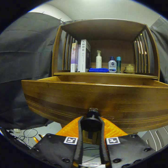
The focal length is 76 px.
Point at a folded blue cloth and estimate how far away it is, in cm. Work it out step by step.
Position in the image: (98, 69)
Endpoints: (88, 70), (108, 70)
Apparent size = 108 − 88 = 20 px
True size ≈ 13.6 cm
Distance from the camera = focal length × true size / apparent size = 76 × 13.6 / 20 = 51.7 cm
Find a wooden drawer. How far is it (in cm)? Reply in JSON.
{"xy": [105, 100], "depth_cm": 13.1}
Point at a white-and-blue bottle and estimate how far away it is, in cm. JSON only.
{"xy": [112, 65], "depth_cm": 52.6}
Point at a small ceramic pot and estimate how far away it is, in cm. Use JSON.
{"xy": [129, 68], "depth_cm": 51.5}
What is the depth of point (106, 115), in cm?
14.1
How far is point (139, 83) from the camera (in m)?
0.323
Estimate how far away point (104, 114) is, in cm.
14.1
